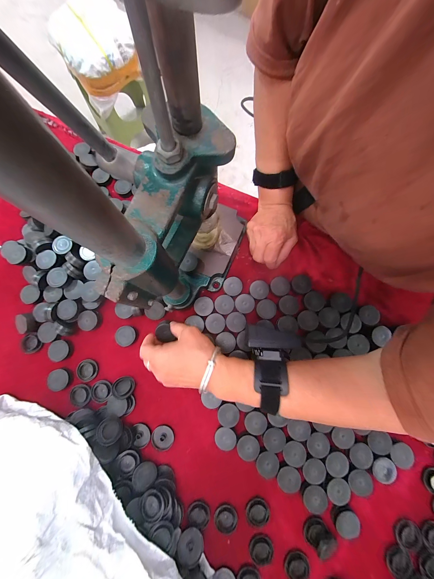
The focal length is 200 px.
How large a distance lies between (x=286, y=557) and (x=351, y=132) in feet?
1.679

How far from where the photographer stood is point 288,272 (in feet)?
1.150

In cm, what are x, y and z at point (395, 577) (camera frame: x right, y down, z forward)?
(23.7, 38.4, 26.4)

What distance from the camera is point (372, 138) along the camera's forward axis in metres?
0.166

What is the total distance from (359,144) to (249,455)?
392 millimetres

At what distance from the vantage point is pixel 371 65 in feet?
0.460

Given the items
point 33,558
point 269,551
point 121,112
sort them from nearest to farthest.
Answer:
point 33,558 < point 269,551 < point 121,112

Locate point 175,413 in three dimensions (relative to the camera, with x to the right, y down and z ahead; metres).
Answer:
(-0.066, 0.196, 0.314)

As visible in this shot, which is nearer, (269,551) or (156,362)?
(156,362)

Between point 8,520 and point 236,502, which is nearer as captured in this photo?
point 8,520

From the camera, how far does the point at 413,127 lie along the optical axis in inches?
5.77

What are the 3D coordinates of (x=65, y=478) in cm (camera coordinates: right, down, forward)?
(-18.1, 22.6, 23.7)

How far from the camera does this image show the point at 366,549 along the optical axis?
0.860 feet

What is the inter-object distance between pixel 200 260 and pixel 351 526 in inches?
16.66

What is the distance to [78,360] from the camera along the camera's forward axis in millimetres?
324

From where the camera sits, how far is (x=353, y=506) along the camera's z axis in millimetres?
276

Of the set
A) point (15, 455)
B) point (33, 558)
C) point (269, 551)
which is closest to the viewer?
point (33, 558)

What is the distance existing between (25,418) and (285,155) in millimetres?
520

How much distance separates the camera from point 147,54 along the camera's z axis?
91 millimetres

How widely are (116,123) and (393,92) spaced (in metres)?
1.467

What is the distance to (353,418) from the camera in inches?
7.49

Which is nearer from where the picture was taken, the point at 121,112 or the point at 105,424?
the point at 105,424

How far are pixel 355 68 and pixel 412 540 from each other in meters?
0.548
